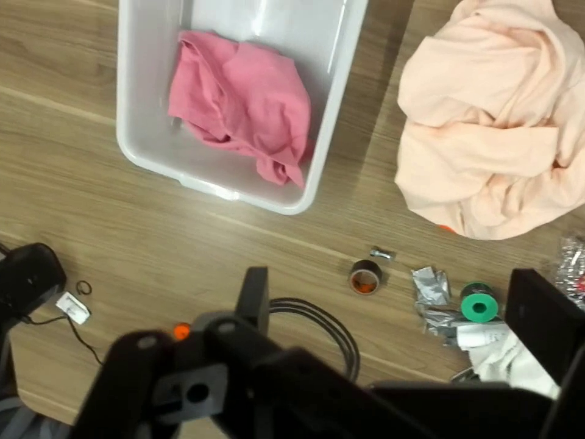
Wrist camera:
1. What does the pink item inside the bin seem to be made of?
It seems to be made of soft fabric.
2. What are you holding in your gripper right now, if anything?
Nothing that can be seen
3. How far do you reckon the tape roll at column 365, row 277 is from the green spool at column 479, row 302 (centimeters)?
around 16.6 cm
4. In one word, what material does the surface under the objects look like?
Wood
5. does the spot at pixel column 119, row 193 sit closer to the lens than the green spool at column 479, row 302 does
no
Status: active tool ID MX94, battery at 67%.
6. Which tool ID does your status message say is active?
MX94
